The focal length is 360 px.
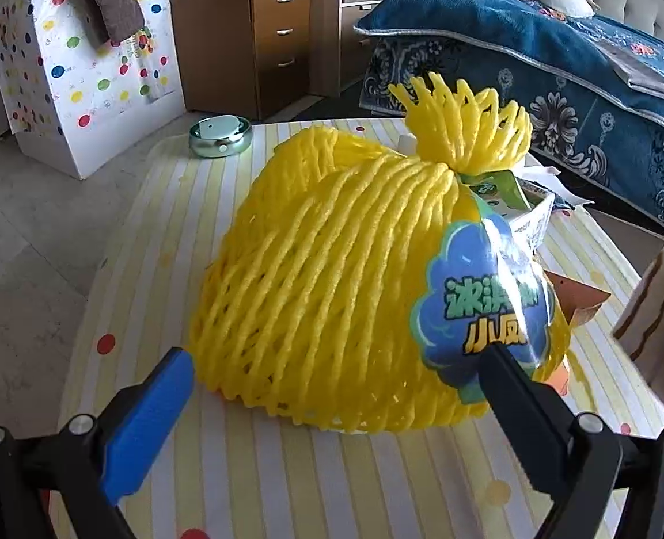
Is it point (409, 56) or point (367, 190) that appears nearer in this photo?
point (367, 190)

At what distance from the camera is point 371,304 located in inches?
4.18

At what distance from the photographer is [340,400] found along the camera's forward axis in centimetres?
10.9

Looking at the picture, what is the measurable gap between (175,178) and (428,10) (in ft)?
1.36

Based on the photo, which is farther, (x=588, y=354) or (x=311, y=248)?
(x=588, y=354)

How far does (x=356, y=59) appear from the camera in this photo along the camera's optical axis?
4.929 feet

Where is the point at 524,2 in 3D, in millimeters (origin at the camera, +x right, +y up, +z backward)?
(1046, 1431, -1295)

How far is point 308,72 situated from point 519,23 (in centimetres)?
125.6

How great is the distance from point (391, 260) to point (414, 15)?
48.3 cm

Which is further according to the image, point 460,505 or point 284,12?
point 284,12

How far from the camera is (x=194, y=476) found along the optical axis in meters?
0.14

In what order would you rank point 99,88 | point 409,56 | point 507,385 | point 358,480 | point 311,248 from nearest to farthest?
point 507,385 < point 311,248 < point 358,480 < point 409,56 < point 99,88

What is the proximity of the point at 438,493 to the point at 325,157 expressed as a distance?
15.6cm

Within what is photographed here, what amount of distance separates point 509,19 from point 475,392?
51.5cm

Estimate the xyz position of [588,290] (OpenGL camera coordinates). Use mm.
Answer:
(163, -15, -182)

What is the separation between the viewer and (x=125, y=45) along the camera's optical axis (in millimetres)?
975

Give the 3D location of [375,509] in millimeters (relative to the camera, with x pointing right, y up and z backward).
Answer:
(19, -106, -129)

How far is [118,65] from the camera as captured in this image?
99.5 centimetres

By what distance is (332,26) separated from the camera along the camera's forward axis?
4.134ft

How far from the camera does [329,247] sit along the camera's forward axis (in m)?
0.11

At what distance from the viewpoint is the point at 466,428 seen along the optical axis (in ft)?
0.51

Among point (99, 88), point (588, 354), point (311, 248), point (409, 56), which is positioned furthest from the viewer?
point (99, 88)

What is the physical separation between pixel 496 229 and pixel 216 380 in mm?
112
